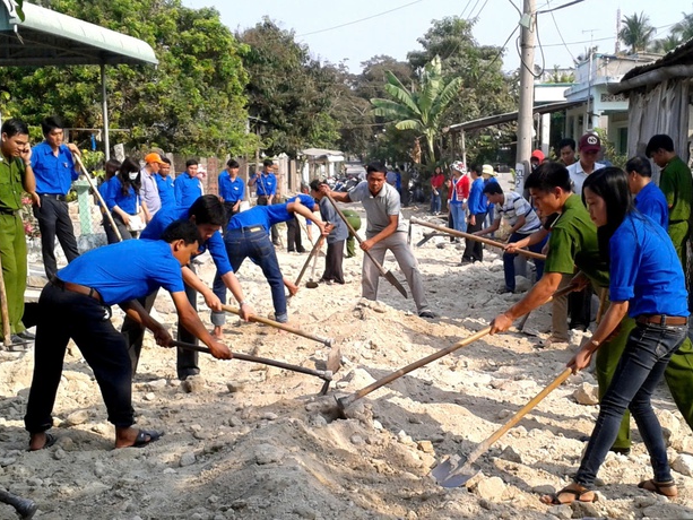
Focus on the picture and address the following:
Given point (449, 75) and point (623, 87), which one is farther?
point (449, 75)

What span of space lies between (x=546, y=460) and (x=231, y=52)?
70.2 feet

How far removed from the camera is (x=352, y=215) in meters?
14.4

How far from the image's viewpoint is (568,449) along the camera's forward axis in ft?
17.0

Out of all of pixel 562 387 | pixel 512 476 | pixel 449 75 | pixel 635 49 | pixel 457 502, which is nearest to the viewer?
pixel 457 502

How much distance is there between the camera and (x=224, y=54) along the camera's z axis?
2432 centimetres

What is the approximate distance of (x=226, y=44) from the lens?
2424 centimetres

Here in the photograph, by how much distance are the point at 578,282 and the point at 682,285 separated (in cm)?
105

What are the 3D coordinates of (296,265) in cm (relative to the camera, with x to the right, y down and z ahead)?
(-83, 8, 1384)

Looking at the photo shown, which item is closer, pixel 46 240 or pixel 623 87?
pixel 46 240

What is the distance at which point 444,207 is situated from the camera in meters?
27.5

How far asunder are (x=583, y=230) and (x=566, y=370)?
870 millimetres

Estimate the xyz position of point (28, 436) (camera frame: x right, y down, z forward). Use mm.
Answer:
(-2001, 1115, 5279)

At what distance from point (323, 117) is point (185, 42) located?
10294 millimetres

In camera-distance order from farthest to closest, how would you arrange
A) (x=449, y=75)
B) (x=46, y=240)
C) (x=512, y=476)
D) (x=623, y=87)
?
(x=449, y=75) → (x=623, y=87) → (x=46, y=240) → (x=512, y=476)

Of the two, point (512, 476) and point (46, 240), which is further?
point (46, 240)

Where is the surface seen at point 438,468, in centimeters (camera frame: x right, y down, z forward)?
(50, 114, 452)

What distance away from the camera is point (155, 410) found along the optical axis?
5.82 m

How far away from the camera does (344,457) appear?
477cm

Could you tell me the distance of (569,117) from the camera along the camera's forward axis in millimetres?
28005

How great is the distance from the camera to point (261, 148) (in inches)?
1232

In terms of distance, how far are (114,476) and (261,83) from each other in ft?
89.6

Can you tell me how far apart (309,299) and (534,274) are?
9.78ft
